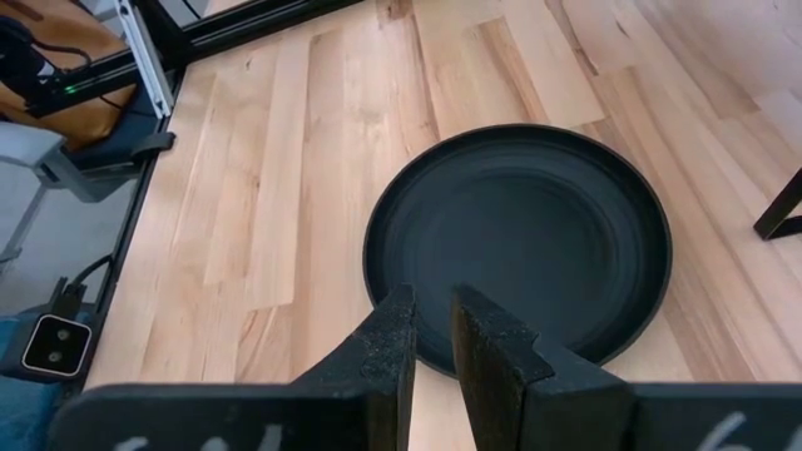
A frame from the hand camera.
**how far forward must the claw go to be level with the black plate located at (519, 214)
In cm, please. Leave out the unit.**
18.7

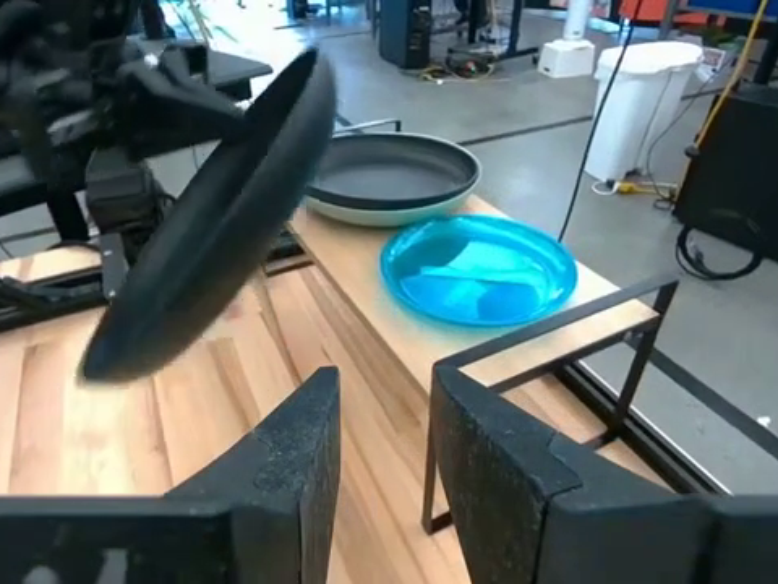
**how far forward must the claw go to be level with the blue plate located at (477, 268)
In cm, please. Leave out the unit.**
32.8

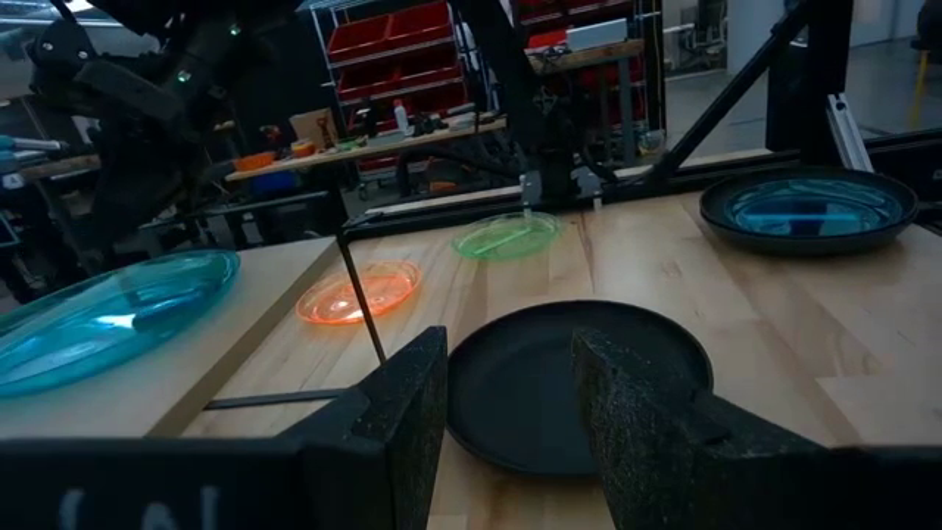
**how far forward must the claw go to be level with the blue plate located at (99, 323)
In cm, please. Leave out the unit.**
15.0

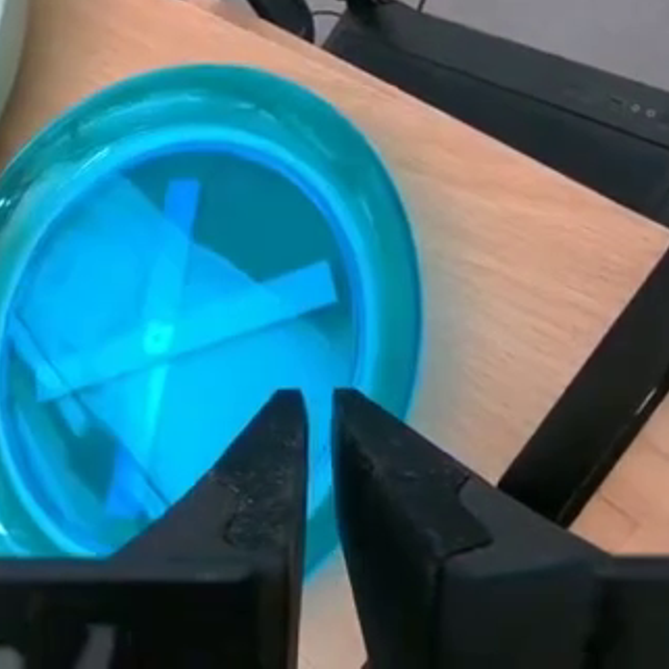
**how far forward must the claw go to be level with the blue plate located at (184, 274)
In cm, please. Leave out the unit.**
8.9

